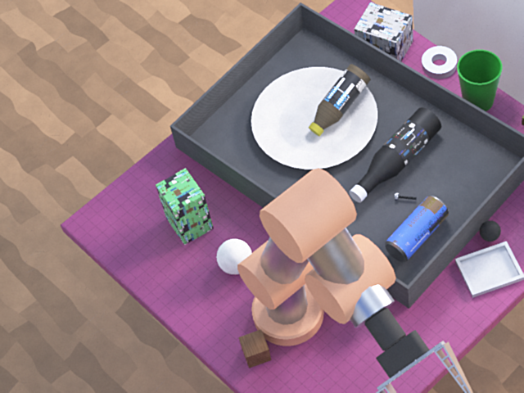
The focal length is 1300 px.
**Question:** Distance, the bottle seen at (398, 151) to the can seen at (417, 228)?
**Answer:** 0.17 m

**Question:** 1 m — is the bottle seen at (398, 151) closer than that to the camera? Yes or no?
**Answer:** No

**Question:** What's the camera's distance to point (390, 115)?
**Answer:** 2.64 m

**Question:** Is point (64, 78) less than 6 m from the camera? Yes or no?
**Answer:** Yes

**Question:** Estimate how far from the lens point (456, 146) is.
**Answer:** 2.58 m

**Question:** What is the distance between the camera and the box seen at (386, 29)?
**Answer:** 2.66 m

